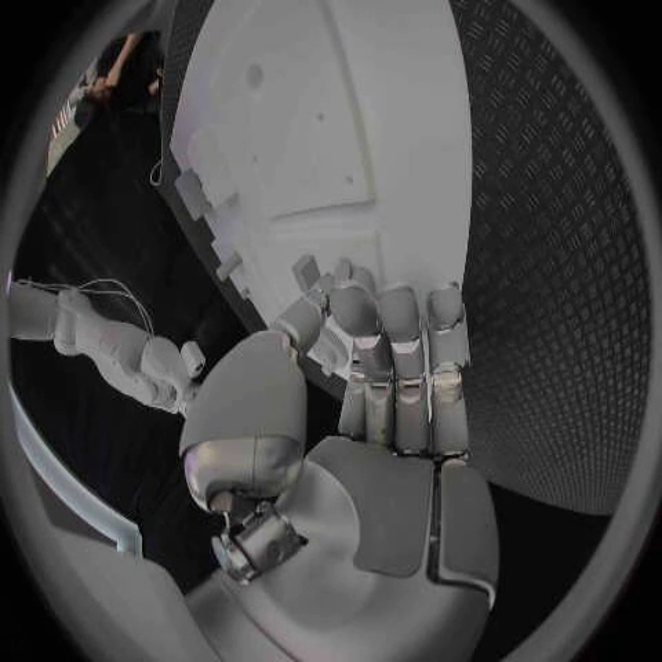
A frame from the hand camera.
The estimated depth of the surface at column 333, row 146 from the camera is 3.1 in.
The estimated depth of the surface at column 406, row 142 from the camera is 2.6 in.
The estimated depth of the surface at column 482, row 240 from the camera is 2.8 in.
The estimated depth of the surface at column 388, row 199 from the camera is 3.5 in.
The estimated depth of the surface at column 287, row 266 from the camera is 7.2 in.
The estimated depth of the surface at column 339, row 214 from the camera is 4.5 in.
